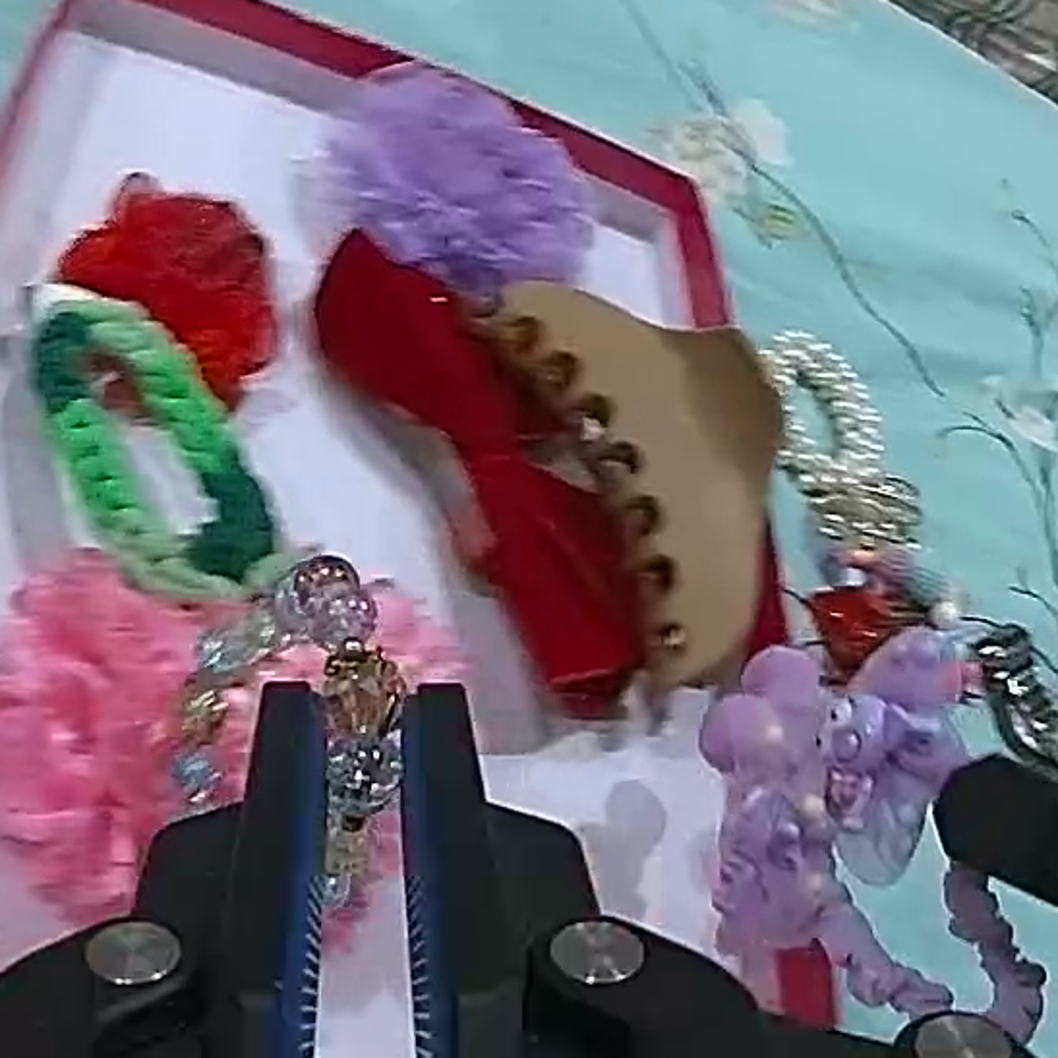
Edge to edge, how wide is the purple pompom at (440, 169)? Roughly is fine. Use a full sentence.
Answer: To grasp the purple pompom at (440, 169), the gripper must open about 0.08 m.
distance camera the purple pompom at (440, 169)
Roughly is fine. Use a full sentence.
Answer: The purple pompom at (440, 169) sits 0.33 m from the camera.
